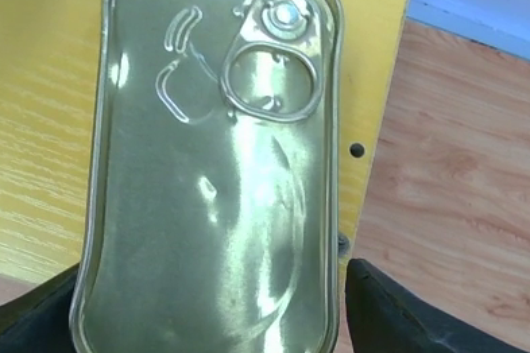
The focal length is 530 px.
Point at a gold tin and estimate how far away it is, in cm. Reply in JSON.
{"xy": [213, 178], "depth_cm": 13.4}
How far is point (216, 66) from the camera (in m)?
0.142
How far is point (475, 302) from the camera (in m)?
0.535
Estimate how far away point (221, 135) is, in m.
0.137
